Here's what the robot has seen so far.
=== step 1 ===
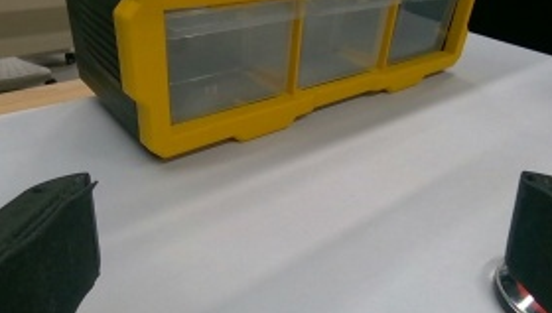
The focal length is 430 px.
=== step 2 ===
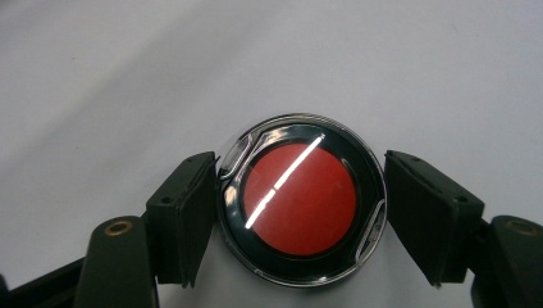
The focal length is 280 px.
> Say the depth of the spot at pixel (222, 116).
11.9 cm
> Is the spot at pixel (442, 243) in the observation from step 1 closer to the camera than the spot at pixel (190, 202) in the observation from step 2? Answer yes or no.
No
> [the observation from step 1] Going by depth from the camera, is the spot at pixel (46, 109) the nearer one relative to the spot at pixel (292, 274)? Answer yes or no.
No
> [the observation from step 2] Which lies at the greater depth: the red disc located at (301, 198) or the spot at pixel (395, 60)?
The spot at pixel (395, 60)
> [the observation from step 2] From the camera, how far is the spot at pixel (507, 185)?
11.0 cm
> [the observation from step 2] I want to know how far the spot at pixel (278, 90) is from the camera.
12.4 cm
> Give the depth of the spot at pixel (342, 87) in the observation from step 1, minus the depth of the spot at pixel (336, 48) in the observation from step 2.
26.9 cm
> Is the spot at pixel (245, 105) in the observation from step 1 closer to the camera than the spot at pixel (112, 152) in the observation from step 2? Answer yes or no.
No
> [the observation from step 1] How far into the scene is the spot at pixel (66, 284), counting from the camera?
7.7 cm
